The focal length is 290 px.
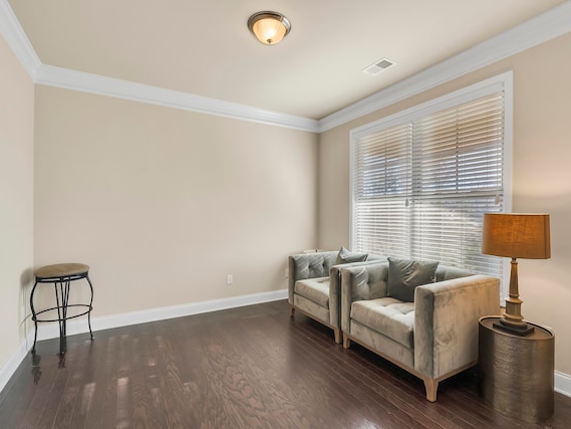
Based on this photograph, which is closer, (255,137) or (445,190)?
(445,190)

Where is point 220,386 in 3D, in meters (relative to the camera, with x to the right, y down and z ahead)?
(-0.50, 1.33, 2.25)

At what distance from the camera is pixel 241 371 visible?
2464 millimetres

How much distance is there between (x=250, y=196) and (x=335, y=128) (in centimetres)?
172

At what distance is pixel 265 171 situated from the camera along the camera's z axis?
4.39 meters

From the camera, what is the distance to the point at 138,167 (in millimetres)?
3548

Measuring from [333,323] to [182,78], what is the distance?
3.16m

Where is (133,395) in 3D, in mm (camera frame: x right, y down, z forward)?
(-1115, 1332, 2160)

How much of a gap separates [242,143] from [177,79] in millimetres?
1173

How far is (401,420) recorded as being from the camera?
1.85m

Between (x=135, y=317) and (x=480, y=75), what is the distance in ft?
14.7

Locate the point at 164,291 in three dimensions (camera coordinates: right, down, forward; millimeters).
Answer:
(-1526, 973, 3681)

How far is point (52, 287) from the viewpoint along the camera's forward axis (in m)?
3.11

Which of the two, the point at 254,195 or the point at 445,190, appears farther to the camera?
the point at 254,195

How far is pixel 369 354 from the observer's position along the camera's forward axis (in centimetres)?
275

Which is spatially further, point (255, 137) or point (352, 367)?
point (255, 137)

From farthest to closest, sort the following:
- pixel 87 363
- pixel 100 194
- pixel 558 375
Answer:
1. pixel 100 194
2. pixel 87 363
3. pixel 558 375

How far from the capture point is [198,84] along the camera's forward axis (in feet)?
11.4

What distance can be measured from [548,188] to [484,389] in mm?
1586

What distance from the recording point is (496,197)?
253cm

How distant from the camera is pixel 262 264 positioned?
4.36 m

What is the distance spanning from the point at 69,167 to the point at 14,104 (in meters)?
0.78

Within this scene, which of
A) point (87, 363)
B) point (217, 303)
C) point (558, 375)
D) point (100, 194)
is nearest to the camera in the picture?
point (558, 375)
